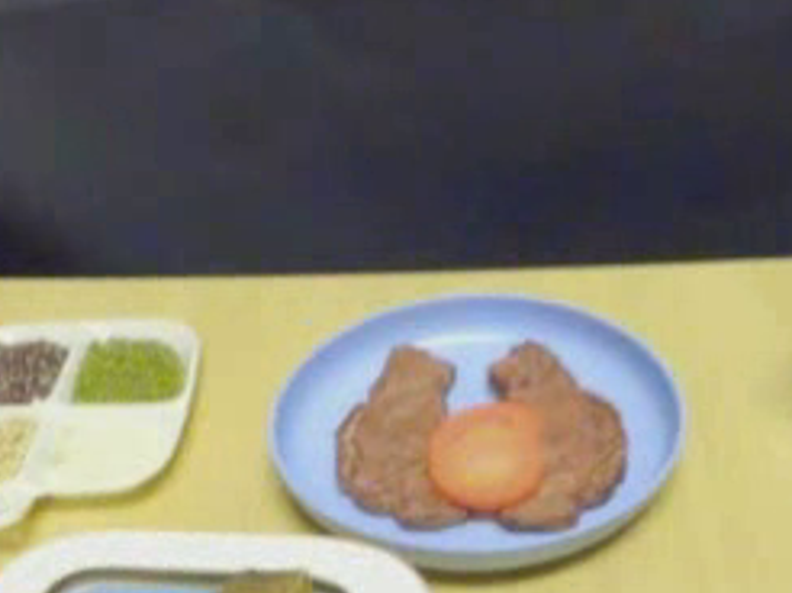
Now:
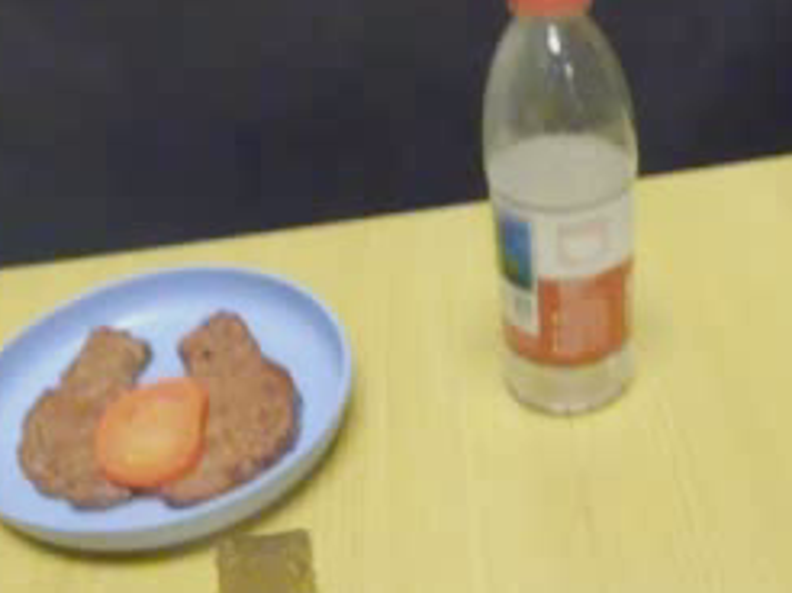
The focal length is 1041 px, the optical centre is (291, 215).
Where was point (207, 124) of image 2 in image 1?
[474, 153]
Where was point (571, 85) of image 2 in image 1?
out of view
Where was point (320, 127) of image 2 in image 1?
[583, 169]
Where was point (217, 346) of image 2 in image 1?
[532, 375]
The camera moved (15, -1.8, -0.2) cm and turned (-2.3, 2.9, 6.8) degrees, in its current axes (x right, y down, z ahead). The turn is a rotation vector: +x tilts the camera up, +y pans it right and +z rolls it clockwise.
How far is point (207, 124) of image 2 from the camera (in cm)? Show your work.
In image 1: (474, 153)
Lens distortion: too large to triangulate
Depth ~ 76.7 cm
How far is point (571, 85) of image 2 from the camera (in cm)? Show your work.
In image 1: out of view, so can't triangulate
Depth ~ 39.0 cm
